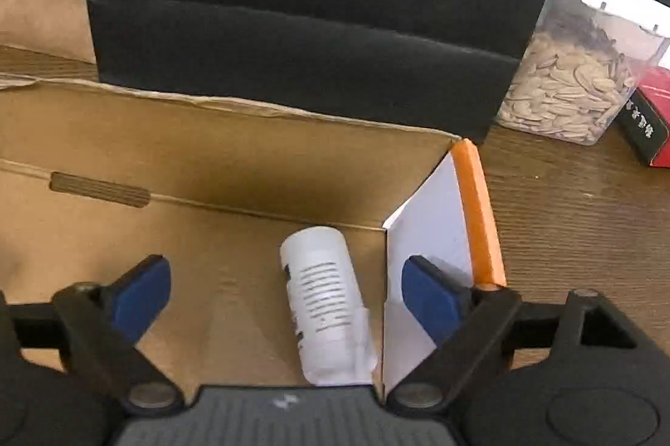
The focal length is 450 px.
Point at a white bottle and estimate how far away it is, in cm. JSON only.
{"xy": [335, 344], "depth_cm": 15.5}
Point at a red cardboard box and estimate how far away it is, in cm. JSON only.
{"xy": [663, 119], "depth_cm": 25.2}
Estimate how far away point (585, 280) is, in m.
0.20
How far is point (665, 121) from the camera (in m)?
0.25
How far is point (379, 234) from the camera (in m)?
0.21
